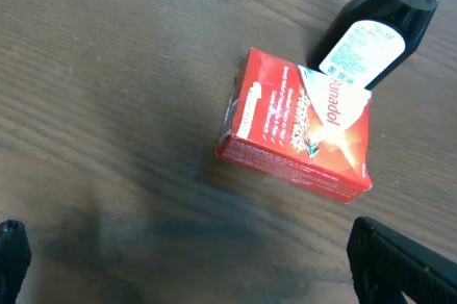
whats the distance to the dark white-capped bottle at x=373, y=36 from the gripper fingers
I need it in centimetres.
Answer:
It measures 19 centimetres.
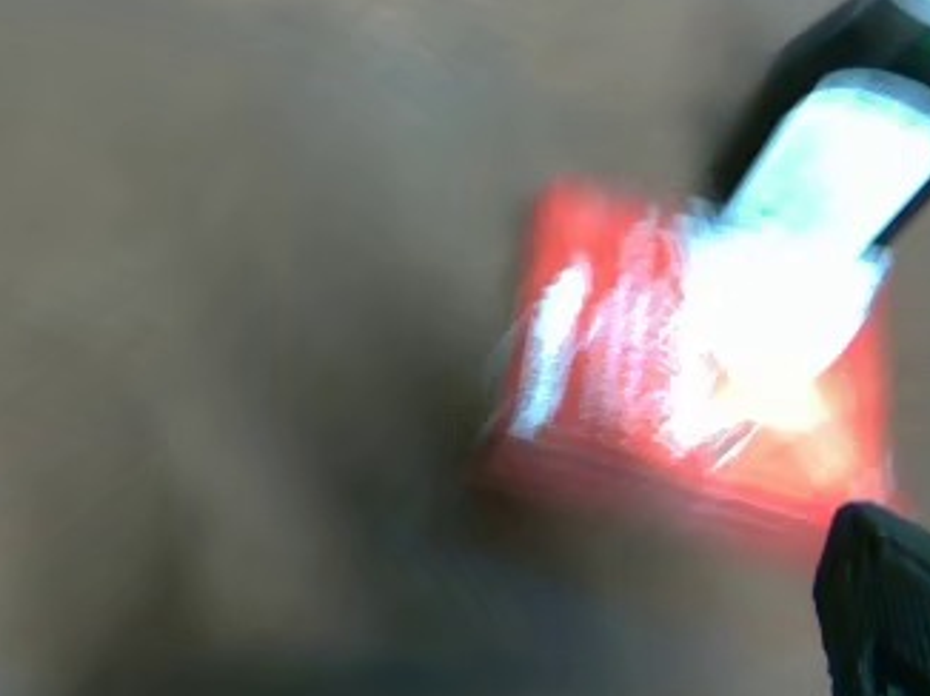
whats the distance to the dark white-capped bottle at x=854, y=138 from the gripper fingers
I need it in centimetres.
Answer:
It measures 19 centimetres.
